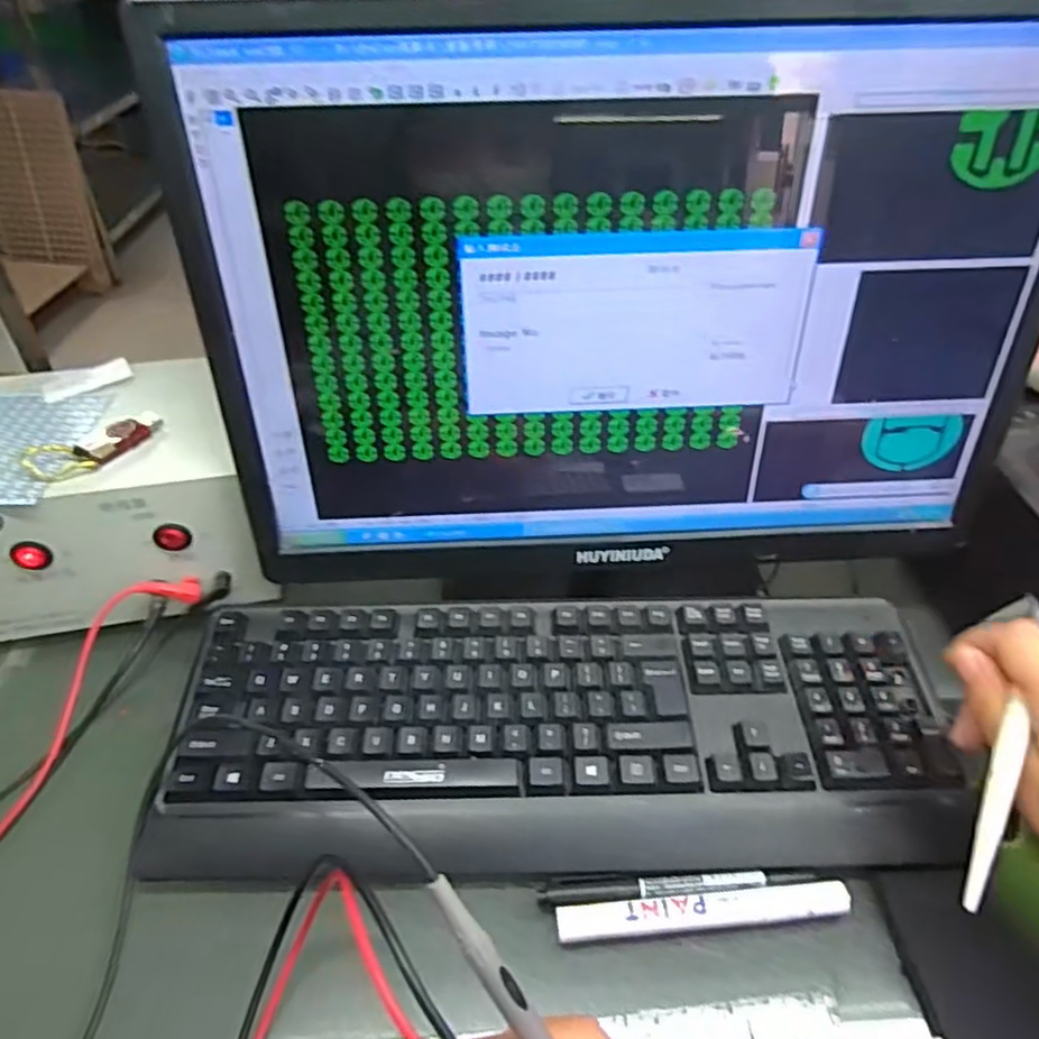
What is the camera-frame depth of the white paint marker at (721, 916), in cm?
36.0
